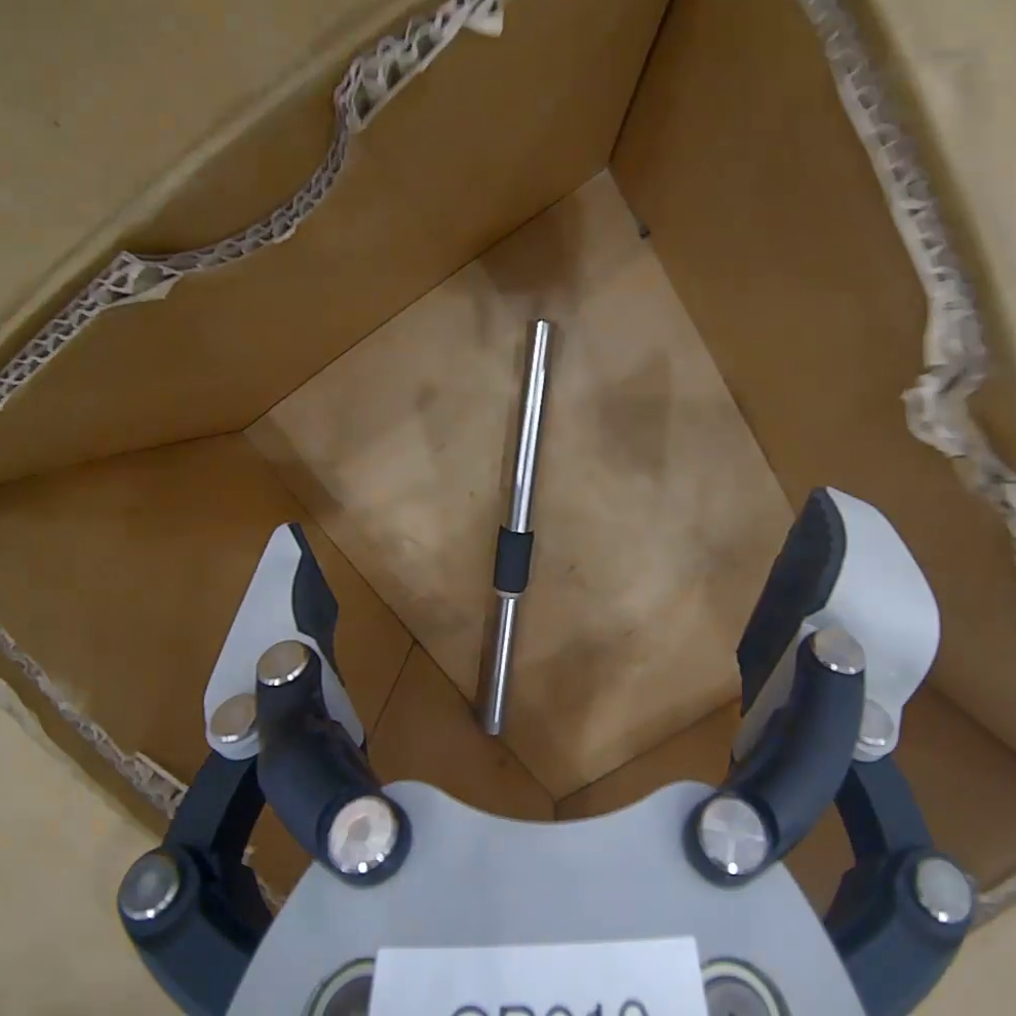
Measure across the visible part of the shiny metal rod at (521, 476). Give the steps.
True size ≈ 22.5 cm
Edge pixels: (494, 735), (538, 320)
Apparent size = √((538 − 494)² + (735 − 320)²) = 417 px
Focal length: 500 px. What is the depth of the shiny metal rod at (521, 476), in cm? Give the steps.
Distance from the camera = focal length × true size ÷ apparent size = 500 × 22.5 ÷ 417 = 27.0 cm
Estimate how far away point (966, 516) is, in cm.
13.6
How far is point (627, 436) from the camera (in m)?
0.263
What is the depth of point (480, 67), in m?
0.101
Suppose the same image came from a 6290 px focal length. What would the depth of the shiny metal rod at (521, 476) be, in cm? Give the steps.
Distance from the camera = focal length × true size ÷ apparent size = 6290 × 22.5 ÷ 417 = 339.4 cm
